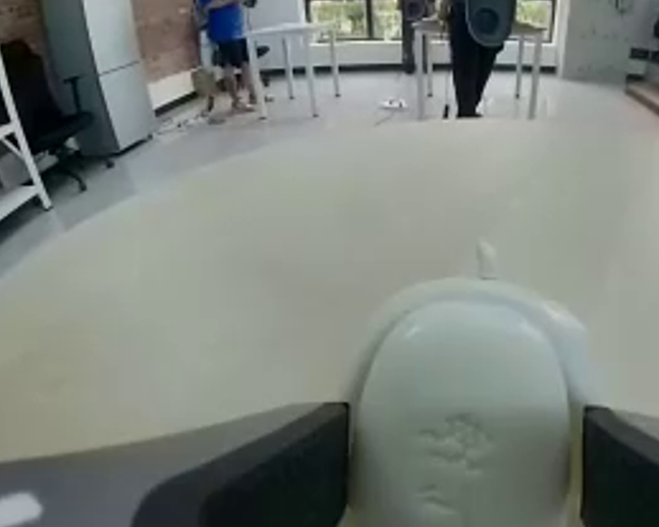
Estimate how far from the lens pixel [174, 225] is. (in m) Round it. 0.36 m
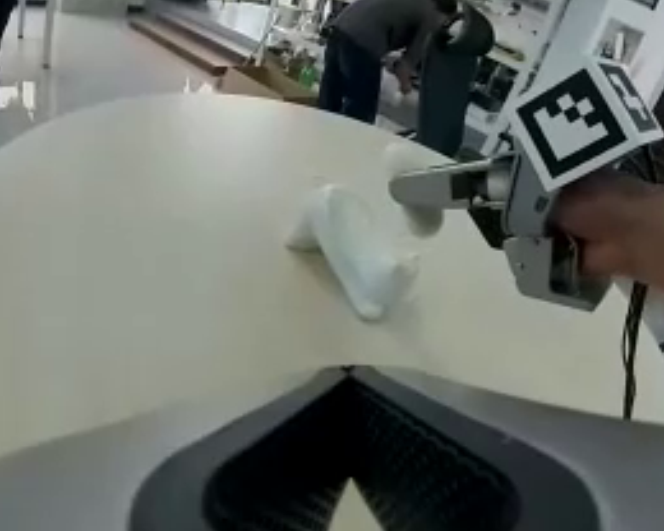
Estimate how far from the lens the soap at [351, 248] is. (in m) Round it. 0.40 m
